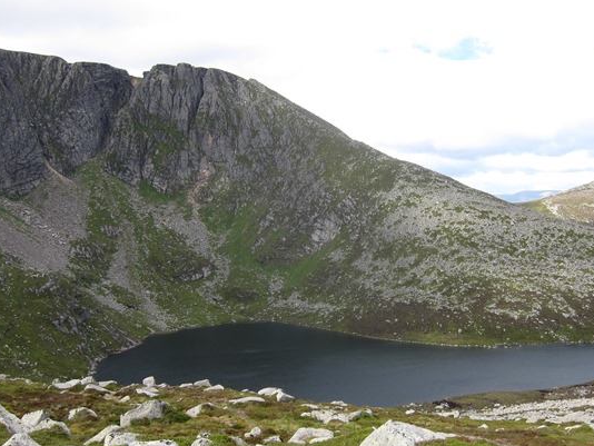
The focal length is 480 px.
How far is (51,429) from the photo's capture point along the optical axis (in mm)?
35839

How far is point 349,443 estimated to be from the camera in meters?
26.4

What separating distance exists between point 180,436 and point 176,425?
5.96m

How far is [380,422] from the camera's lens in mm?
44844

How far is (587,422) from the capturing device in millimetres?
66997

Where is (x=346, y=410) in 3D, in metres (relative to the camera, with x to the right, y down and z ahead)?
(6.13, 23.31, 56.97)

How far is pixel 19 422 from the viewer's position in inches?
1497

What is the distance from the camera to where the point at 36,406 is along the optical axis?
51023 mm

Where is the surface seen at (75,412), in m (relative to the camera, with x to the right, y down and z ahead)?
(-21.33, 18.47, 46.14)

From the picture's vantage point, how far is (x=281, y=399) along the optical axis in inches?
2346

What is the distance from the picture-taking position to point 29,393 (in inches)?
2322

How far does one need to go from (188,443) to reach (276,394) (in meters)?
35.6

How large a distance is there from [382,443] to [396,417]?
33.1m

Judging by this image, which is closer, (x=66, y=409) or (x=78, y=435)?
(x=78, y=435)

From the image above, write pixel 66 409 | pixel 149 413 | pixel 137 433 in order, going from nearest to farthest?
1. pixel 137 433
2. pixel 149 413
3. pixel 66 409

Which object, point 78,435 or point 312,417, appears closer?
point 78,435

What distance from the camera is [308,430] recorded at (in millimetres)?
35332

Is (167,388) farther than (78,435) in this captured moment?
Yes

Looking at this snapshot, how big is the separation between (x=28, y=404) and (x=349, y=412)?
116 feet

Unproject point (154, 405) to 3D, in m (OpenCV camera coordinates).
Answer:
(-12.71, 16.50, 42.42)

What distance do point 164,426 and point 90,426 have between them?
7871 mm

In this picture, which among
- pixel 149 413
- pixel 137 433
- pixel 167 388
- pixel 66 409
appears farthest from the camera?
pixel 167 388

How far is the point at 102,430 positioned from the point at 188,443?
38.5ft
